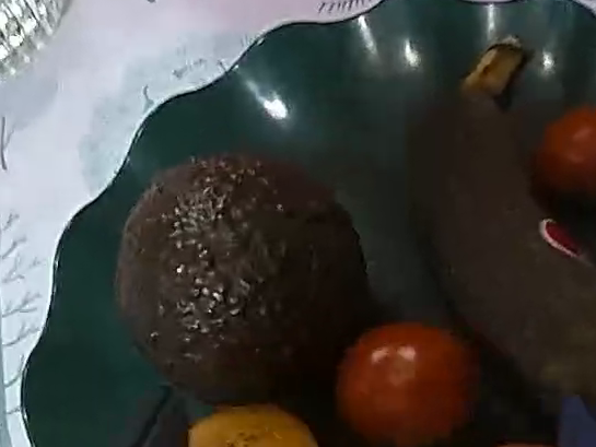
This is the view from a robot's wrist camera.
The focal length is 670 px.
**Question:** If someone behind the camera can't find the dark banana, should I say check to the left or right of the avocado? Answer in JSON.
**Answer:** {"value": "right"}

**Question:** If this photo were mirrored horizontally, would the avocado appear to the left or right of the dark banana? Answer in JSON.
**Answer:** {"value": "right"}

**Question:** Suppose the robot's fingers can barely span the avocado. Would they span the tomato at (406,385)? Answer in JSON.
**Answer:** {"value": "yes"}

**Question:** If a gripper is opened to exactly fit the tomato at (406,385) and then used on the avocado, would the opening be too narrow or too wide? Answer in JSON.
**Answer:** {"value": "too narrow"}

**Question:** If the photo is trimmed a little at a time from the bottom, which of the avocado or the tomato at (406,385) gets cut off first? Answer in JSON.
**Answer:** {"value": "the tomato"}

